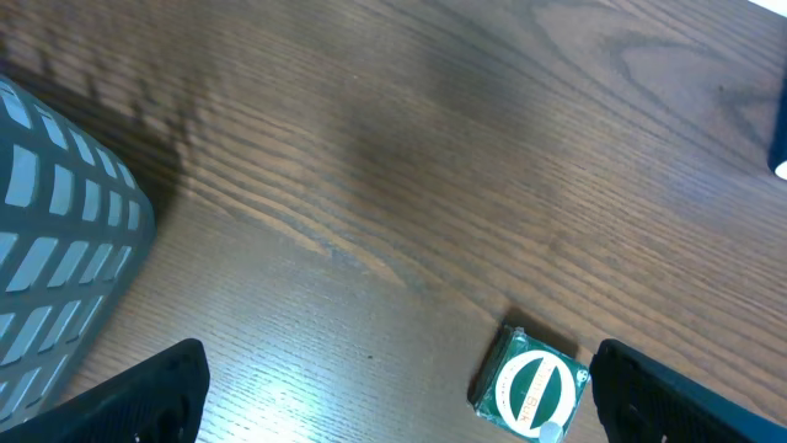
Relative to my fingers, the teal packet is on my right.
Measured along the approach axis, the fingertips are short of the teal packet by 11.7 centimeters.
